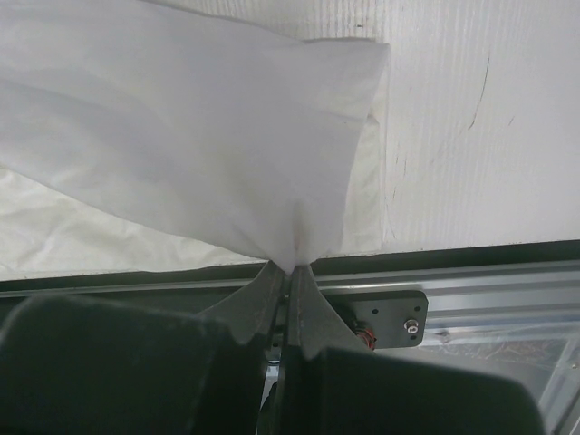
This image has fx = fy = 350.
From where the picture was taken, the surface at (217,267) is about 353 mm away.
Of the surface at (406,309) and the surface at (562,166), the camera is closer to the surface at (562,166).
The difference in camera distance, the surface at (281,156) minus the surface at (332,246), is -53 mm.
